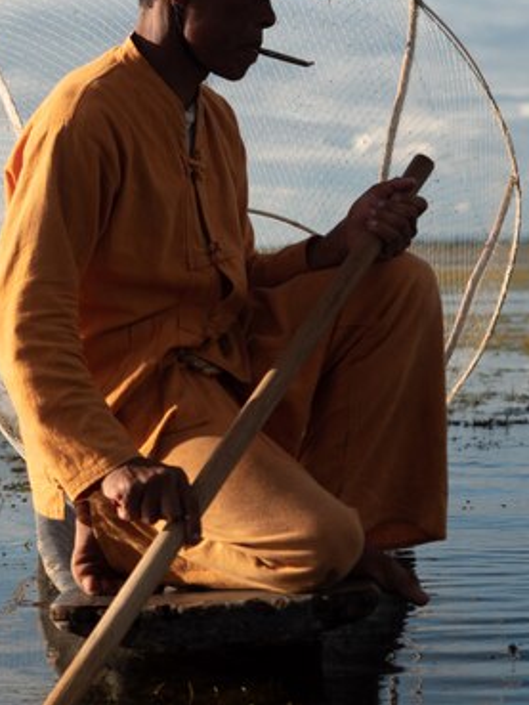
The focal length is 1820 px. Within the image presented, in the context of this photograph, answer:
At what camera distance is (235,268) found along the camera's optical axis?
4054mm

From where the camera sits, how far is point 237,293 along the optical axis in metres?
4.06

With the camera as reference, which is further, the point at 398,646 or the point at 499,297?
the point at 499,297

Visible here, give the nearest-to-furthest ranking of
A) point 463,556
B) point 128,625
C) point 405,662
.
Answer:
point 128,625 < point 405,662 < point 463,556

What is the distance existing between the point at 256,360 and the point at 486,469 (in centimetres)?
366

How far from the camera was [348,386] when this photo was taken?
13.4 feet

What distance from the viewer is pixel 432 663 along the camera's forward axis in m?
4.05

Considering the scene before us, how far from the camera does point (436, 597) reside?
15.8 feet

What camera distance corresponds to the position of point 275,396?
3591 millimetres

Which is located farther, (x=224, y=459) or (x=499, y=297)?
(x=499, y=297)

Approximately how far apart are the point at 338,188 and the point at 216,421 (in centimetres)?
249

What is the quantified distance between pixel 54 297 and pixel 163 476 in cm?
46

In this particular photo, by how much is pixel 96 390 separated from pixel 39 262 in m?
0.28

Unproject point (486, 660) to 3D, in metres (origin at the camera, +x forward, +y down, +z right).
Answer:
(4.08, 0.68, 0.49)

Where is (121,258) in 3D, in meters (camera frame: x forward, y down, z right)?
(3.81, -0.20, -0.30)

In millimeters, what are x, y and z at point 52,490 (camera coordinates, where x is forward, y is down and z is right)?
(3770, 284, -439)

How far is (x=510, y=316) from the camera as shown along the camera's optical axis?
21.9 m

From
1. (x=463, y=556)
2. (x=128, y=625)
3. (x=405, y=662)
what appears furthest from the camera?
(x=463, y=556)

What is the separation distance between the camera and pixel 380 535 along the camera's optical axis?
13.4 ft

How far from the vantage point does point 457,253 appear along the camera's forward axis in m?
6.32

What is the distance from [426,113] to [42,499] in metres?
2.78

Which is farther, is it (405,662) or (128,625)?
(405,662)

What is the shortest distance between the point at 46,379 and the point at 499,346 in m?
12.7
